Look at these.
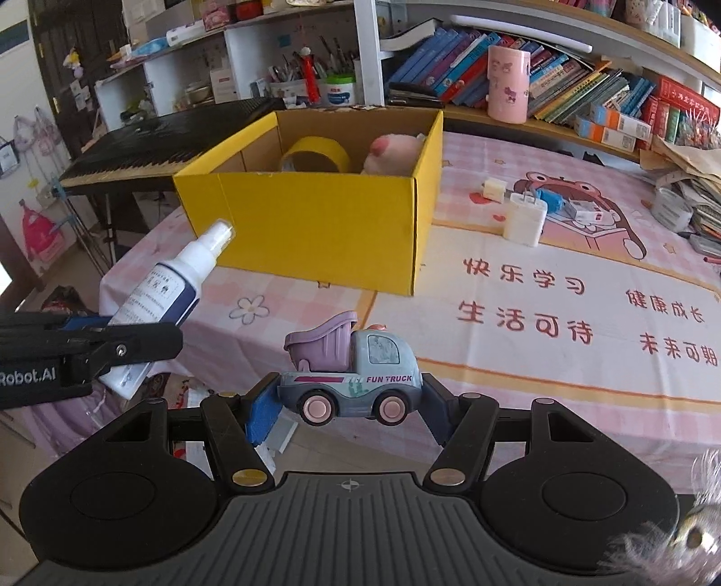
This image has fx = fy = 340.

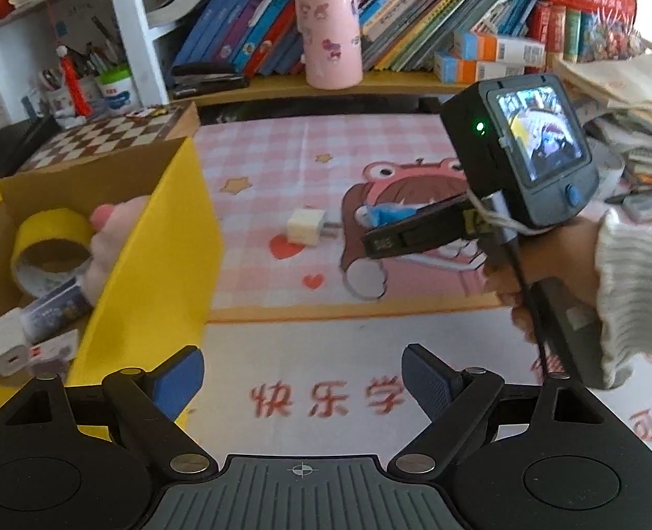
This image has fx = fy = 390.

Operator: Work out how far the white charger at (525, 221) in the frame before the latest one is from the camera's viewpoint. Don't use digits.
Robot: thirty-two centimetres
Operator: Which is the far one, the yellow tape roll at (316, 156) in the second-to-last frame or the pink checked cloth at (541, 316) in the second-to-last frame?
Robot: the yellow tape roll
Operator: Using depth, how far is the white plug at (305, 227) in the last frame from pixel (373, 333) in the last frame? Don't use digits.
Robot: eleven centimetres
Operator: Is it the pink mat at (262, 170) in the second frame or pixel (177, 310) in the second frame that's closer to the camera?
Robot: pixel (177, 310) in the second frame
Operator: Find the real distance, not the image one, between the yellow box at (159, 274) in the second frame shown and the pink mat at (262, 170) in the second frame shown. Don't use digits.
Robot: twenty-six centimetres
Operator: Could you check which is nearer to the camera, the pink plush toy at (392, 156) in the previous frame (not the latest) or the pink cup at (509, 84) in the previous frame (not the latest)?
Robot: the pink plush toy
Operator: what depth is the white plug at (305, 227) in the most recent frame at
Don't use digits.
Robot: thirty-three centimetres
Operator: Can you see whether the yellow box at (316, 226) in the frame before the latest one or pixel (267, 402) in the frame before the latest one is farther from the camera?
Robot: the yellow box at (316, 226) in the frame before the latest one
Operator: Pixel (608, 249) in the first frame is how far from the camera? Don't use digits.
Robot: thirty-three centimetres
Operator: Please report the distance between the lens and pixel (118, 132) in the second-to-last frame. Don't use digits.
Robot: ninety-four centimetres
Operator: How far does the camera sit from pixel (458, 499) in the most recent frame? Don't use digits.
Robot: five centimetres
